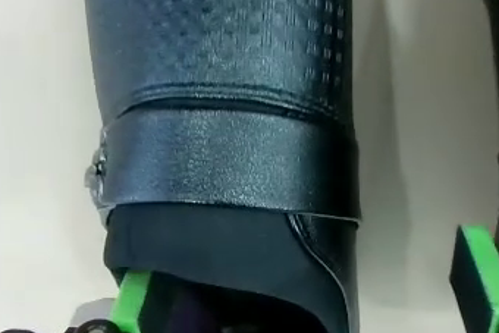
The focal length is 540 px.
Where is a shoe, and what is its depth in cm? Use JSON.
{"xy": [226, 181], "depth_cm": 11.7}
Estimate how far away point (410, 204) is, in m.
0.219
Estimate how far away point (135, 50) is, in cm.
13.1
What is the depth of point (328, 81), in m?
0.136
